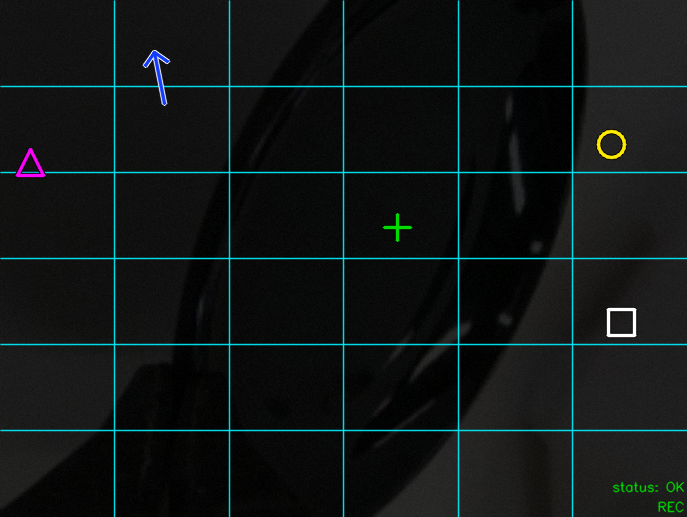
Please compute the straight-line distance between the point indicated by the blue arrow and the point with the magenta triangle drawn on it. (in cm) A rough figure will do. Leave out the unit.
4
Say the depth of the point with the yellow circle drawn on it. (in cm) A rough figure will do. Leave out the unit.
48
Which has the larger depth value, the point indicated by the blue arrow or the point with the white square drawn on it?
point with the white square drawn on it
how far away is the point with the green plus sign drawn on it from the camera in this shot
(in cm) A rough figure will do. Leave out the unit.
20
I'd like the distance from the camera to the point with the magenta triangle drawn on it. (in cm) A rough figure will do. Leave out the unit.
18
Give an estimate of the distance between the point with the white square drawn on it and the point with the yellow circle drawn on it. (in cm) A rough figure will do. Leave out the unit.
12
